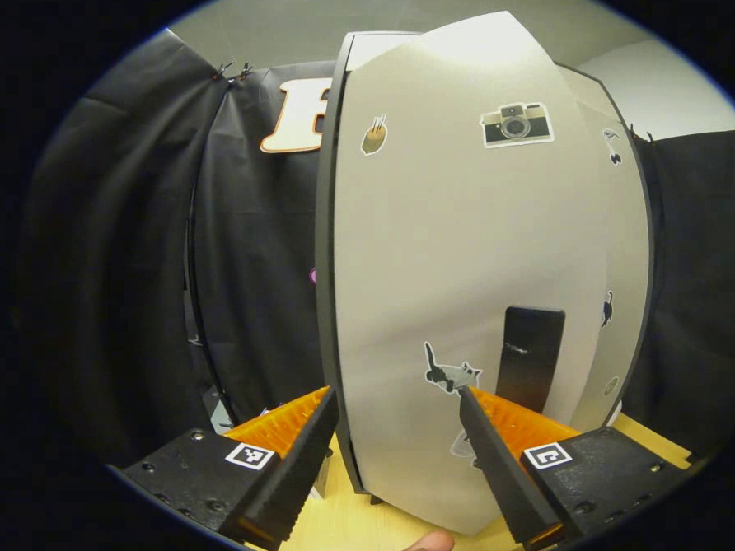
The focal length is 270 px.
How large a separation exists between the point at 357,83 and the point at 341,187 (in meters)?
0.179

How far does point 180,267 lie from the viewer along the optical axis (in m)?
0.546

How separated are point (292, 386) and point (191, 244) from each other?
0.519m

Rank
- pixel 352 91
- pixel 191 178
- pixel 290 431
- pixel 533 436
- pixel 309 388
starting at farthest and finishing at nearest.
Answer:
pixel 309 388 > pixel 191 178 > pixel 352 91 > pixel 290 431 > pixel 533 436

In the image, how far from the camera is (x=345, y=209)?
0.906 ft

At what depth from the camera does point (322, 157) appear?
11.29 inches

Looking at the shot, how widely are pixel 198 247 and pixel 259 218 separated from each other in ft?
0.606

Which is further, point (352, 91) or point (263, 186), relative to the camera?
point (263, 186)

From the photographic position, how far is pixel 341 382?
0.997 feet

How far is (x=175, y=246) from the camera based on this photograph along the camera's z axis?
52.8 cm

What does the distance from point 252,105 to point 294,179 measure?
351mm

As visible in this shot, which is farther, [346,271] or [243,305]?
[243,305]

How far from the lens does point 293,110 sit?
0.570 metres

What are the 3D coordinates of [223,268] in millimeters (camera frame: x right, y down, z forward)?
(-374, -20, 612)

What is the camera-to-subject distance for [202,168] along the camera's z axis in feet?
1.818

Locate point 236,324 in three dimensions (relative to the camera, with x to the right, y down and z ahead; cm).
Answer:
(-35.2, 14.6, 62.9)

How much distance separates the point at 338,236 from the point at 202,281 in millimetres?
509

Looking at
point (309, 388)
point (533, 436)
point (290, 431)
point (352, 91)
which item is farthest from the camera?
point (309, 388)

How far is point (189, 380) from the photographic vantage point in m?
0.536

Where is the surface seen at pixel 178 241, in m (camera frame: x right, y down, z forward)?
(-0.478, -0.095, 0.532)

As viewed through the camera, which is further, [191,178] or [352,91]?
[191,178]

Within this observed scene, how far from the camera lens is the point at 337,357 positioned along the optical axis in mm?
301

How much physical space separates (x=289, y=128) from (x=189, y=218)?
370 mm
